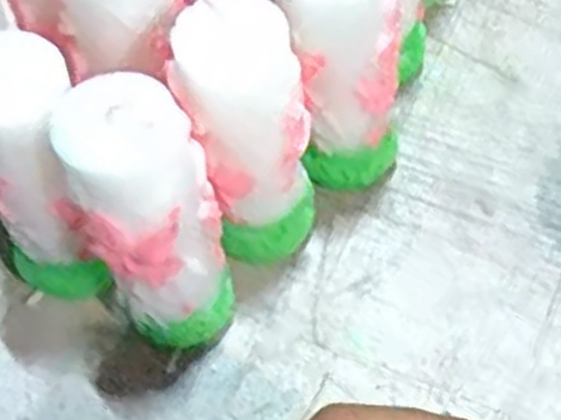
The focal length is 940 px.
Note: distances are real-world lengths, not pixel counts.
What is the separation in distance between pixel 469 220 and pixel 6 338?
185 millimetres

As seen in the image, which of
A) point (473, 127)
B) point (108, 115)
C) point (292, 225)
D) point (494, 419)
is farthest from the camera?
point (473, 127)

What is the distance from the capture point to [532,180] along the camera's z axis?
38.1cm

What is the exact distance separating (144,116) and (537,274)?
0.558 ft

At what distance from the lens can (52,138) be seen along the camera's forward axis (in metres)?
0.280

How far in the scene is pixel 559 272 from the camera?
0.356 m

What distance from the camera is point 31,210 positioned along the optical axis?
31.2 centimetres

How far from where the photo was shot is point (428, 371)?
0.338 metres

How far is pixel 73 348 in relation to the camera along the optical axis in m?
0.358

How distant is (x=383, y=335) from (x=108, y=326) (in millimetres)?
104

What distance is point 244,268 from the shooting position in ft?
1.180

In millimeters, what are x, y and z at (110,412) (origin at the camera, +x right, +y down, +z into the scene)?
(-61, 73, 341)

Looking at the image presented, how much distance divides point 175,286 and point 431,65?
170 millimetres

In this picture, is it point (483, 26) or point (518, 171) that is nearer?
point (518, 171)

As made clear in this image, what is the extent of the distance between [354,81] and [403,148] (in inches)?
2.45

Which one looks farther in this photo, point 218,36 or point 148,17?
point 148,17

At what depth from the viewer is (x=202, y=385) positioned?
1.116 feet

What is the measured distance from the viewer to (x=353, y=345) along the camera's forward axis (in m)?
0.344

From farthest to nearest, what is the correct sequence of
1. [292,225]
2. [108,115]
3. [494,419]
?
1. [292,225]
2. [494,419]
3. [108,115]

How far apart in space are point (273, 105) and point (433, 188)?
4.01 inches

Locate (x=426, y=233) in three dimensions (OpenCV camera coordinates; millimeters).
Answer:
(58, 10, 371)

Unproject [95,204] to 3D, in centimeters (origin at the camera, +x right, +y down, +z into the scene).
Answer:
(-5.4, -0.2, 28.0)
